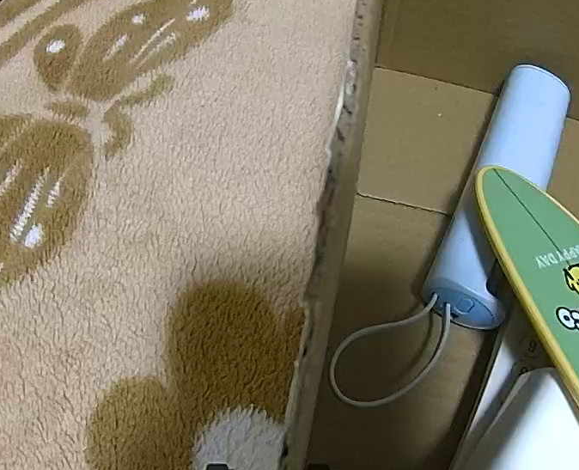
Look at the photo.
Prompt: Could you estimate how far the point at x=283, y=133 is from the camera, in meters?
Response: about 0.222 meters

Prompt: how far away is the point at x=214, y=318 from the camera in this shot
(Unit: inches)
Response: about 7.3 inches

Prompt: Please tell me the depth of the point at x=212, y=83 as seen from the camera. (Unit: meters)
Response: about 0.241 meters

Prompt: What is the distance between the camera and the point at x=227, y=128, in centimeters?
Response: about 22.6 centimeters

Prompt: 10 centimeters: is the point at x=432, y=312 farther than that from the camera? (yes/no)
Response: yes

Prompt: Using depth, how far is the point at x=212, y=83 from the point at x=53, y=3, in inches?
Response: about 6.0 inches

